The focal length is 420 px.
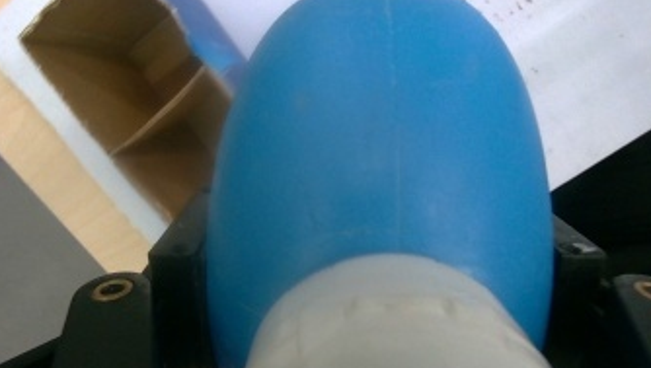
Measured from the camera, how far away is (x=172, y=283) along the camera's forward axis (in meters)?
0.074

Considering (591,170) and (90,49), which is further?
(591,170)

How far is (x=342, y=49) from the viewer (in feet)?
0.240

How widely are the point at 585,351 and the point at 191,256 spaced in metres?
0.073

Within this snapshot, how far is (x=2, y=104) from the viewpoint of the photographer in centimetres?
47.6

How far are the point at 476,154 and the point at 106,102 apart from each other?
34.1 cm

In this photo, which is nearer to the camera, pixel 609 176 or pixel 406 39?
pixel 406 39

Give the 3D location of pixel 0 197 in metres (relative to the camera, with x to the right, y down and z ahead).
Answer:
(-0.964, 0.041, 1.217)

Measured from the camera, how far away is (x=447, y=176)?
6.7cm

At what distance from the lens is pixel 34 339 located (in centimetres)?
133.7

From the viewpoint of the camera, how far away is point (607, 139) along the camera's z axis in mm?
451

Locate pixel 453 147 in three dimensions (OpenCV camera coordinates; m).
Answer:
(0.020, -0.006, 0.069)

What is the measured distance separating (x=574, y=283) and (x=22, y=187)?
1467 millimetres

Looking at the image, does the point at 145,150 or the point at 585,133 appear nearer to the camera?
the point at 145,150

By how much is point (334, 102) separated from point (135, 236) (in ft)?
1.670

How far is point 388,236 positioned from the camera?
64 mm

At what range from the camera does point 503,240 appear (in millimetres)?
69

